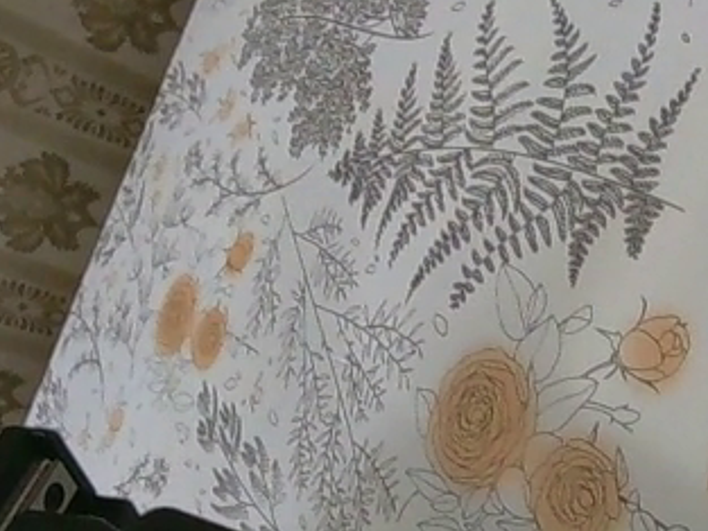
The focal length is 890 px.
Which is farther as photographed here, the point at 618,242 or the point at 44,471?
the point at 618,242

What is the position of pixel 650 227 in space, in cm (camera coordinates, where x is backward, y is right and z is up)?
(-21.5, 7.3, 0.9)

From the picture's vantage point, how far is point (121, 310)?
482 mm

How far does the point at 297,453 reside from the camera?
1.008 ft

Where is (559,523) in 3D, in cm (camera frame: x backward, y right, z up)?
(-20.7, 5.0, -6.3)

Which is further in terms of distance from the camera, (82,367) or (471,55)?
(82,367)

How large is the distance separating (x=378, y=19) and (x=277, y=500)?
0.188m

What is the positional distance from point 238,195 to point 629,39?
0.690ft

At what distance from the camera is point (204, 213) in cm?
43.2

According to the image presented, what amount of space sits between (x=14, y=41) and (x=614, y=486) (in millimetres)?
490

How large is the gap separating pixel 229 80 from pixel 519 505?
0.300 meters

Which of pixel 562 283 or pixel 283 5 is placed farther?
pixel 283 5

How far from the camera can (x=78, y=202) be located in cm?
61.0

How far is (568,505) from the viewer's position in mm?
207

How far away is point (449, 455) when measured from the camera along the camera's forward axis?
246 mm

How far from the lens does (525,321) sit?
23.9 cm

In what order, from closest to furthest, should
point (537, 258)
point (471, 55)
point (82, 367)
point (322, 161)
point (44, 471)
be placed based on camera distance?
point (44, 471)
point (537, 258)
point (471, 55)
point (322, 161)
point (82, 367)

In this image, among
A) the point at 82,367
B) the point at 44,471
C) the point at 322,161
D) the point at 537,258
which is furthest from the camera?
the point at 82,367

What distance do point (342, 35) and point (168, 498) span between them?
20.7 cm

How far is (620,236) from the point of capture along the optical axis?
22.2 centimetres

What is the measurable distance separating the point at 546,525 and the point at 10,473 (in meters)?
0.123

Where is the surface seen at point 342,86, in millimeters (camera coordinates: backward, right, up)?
(-361, -4, 70)

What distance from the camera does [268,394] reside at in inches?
13.18
